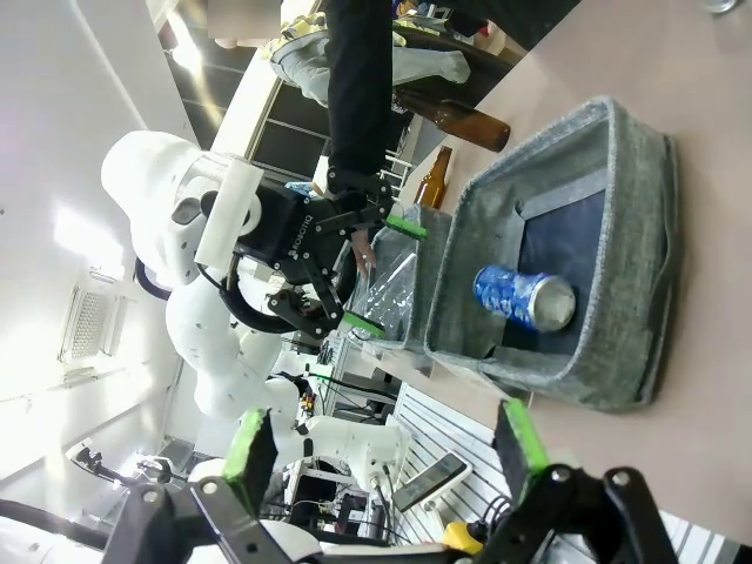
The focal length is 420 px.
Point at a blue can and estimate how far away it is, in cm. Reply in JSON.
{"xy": [534, 300], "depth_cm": 36.3}
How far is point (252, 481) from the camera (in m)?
0.106
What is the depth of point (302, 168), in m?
5.711
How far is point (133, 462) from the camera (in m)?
4.274
